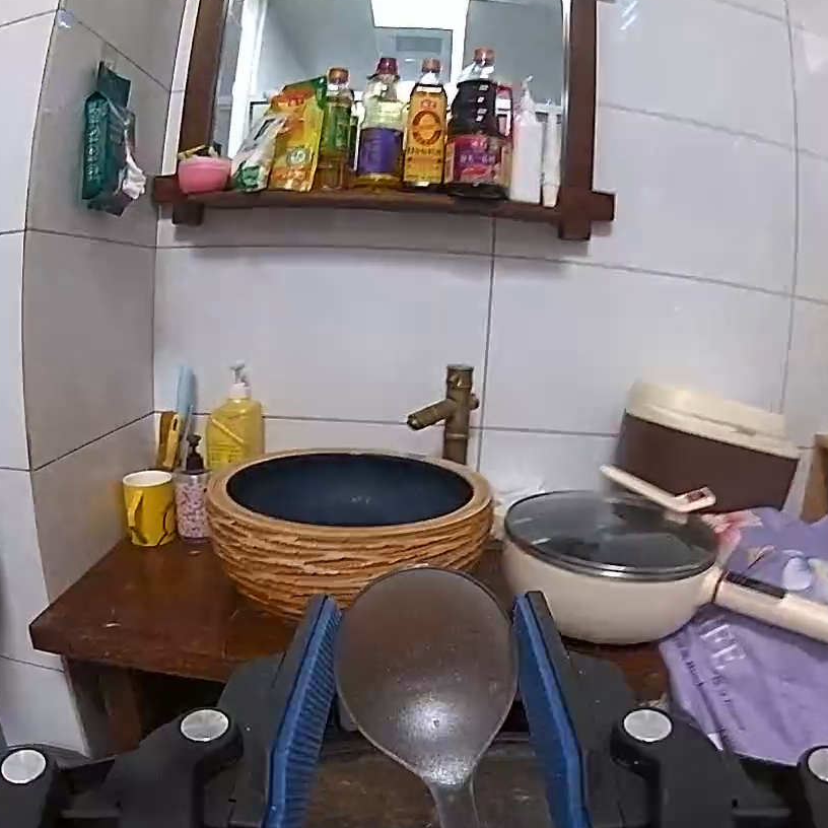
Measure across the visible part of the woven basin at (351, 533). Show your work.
Real span ~ 37.5 cm
Edges: (215, 554), (488, 483)
Span in the image = sqrt((488 - 215)**2 + (554 - 483)**2) = 282 px
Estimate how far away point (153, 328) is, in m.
1.020
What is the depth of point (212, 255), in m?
1.000
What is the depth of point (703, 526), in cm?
76.4
